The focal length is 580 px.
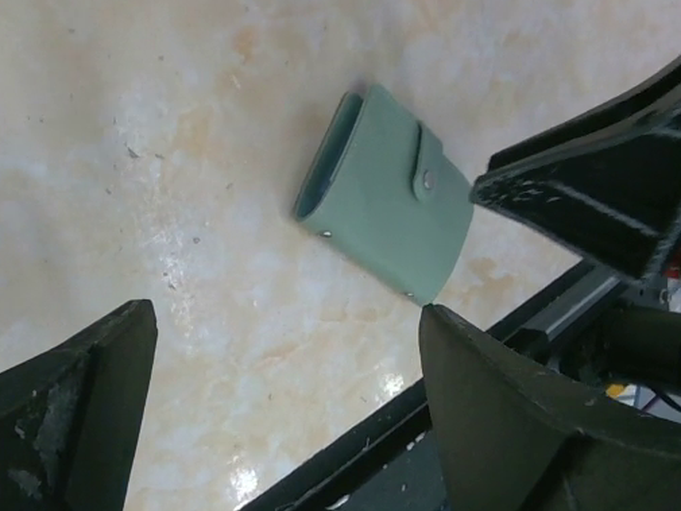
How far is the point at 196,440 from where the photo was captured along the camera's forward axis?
261 millimetres

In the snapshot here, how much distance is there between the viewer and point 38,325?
20.9cm

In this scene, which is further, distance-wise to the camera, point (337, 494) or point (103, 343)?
point (337, 494)

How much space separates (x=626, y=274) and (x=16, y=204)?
237 millimetres

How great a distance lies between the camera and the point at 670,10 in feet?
1.698

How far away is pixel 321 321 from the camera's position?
30.2cm

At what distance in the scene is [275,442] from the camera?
0.958 ft

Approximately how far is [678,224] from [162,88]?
203 millimetres

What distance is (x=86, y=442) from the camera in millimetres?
96

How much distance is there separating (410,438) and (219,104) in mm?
230

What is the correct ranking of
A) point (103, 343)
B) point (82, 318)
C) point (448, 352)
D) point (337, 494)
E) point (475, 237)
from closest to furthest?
point (103, 343), point (448, 352), point (82, 318), point (337, 494), point (475, 237)

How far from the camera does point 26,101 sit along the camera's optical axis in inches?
7.75

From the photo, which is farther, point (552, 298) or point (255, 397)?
point (552, 298)

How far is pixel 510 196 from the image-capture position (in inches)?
10.45

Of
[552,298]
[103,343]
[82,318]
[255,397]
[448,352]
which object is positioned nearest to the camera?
[103,343]

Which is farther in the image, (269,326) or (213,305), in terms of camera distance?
(269,326)

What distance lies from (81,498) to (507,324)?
356 mm

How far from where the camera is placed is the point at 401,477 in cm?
35.7

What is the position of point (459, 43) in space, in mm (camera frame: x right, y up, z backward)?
(69, 124, -346)

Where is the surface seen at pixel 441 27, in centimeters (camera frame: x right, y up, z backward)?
(5.7, 12.9, -33.4)

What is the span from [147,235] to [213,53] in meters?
0.083

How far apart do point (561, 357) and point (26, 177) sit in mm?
395

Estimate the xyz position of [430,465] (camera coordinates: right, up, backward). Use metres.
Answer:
(0.056, -0.132, -0.374)
